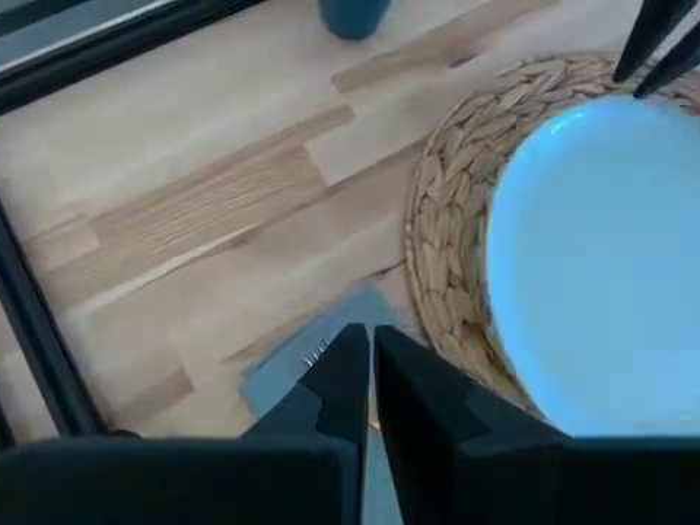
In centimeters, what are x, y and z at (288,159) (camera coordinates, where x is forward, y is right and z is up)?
(37.9, -5.0, 8.3)

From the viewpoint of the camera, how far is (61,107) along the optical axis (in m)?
0.376

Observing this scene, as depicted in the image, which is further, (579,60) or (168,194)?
(579,60)

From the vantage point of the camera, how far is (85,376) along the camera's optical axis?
0.321 meters

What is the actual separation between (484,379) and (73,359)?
28.9 centimetres

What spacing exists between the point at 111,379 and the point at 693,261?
443mm

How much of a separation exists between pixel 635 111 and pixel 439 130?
0.159 m

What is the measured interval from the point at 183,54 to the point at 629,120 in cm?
37.5

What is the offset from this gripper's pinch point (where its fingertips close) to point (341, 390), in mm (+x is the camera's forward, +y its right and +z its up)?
(-38, -7, 1)

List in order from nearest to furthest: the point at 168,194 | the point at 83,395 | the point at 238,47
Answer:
the point at 83,395
the point at 168,194
the point at 238,47

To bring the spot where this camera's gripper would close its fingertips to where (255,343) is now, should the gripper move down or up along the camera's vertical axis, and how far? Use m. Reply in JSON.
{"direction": "down", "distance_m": 0.038}

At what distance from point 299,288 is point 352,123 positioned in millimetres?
146

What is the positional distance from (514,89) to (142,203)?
1.045ft

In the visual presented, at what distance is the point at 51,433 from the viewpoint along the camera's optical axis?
0.307 m

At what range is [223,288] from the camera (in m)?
0.347

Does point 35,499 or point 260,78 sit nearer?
point 35,499

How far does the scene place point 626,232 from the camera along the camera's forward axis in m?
0.374

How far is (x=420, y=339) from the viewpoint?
0.344 meters

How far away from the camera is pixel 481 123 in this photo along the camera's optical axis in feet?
1.283

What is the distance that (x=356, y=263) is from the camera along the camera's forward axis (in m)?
0.360

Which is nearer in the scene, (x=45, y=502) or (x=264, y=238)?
(x=45, y=502)

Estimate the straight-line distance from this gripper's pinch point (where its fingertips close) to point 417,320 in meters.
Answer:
0.243

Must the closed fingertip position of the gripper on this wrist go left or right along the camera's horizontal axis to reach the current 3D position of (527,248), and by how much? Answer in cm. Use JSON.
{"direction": "right", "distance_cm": 12.7}

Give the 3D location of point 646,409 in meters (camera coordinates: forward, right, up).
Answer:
(0.337, 0.209, -0.103)

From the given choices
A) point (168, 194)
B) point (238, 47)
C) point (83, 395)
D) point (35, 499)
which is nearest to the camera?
point (35, 499)

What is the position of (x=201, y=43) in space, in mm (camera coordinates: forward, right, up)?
(402, -128, 189)

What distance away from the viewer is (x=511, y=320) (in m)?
0.342
